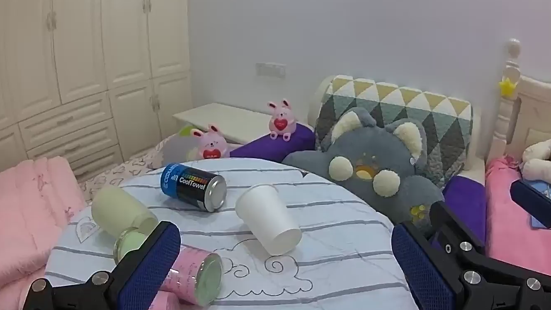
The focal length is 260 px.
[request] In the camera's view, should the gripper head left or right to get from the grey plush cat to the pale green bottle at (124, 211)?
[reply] Left
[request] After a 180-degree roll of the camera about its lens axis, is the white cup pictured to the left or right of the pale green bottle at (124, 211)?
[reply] Left
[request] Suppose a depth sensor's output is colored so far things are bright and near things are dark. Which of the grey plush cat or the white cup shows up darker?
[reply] The white cup
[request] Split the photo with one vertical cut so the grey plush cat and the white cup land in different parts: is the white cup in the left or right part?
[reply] Left
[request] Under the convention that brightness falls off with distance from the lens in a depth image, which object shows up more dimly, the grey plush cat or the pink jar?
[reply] The grey plush cat
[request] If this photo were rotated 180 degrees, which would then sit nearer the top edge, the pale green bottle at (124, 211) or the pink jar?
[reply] The pink jar
